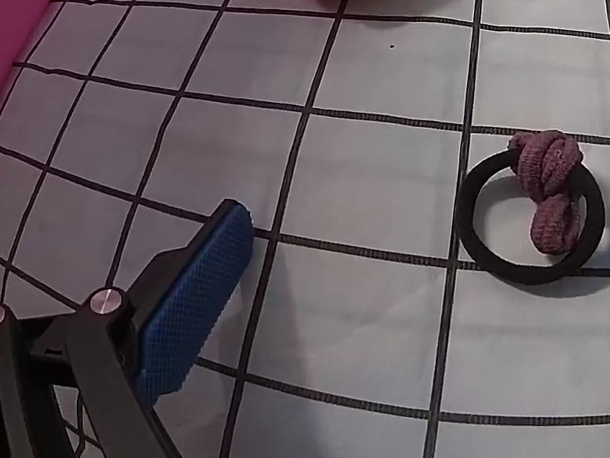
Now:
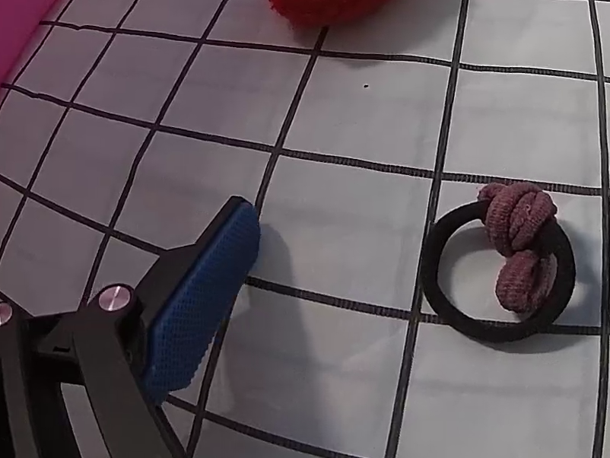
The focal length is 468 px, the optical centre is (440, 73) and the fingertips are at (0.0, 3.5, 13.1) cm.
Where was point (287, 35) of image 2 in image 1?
[309, 0]
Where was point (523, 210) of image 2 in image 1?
[554, 155]
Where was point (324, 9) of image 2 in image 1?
out of view
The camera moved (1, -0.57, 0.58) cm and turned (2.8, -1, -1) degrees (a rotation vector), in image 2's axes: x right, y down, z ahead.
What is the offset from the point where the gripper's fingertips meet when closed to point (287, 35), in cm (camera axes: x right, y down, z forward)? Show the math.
In image 1: (309, 0)
Lens distortion: small
With the camera's turn undone = (309, 0) rotated by (-2.8, 1, 1) degrees = (320, 21)
Parallax in x = 320 - 287 = 33 px
Pixels from centre = 320 - 440 = -120 px
Depth = (focal length × move right - pixels from centre × move ahead) / parallax = (468 × 1 - (-120) × 0.58) / 33 = (468 - (-69.6)) / 33 = 537.6 / 33 = 16.3 cm
Right of the camera ≈ -5.6 cm
Down from the camera ≈ -1.4 cm
Offset = (right, down, depth) - fingertips = (-5.6, -1.4, 16.3) - (0.0, 3.5, 13.1) = (-5.6, -4.9, 3.2) cm
Would the fingertips close on that exact spot? no
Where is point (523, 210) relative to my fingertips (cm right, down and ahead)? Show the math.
In image 1: (554, 155)
Lens distortion: small
With the camera's turn undone = (554, 155) rotated by (-2.8, 1, 1) degrees = (562, 181)
Parallax in x = 562 - 523 = 39 px
Pixels from centre = 562 - 440 = 122 px
Depth = (focal length × move right - pixels from centre × move ahead) / parallax = (468 × 1 - 122 × 0.58) / 39 = (468 - 70.76) / 39 = 397.24 / 39 = 10.2 cm
Right of the camera = (x - centre x) × depth / focal length = (523 - 440) × 10.2 / 468 = 1.8 cm
Down from the camera = (y - centre y) × depth / focal length = (210 - 73) × 10.2 / 468 = 3.0 cm
Offset = (right, down, depth) - fingertips = (1.8, 3.0, 10.2) - (0.0, 3.5, 13.1) = (1.8, -0.5, -2.9) cm
Would the fingertips close on that exact spot? maybe
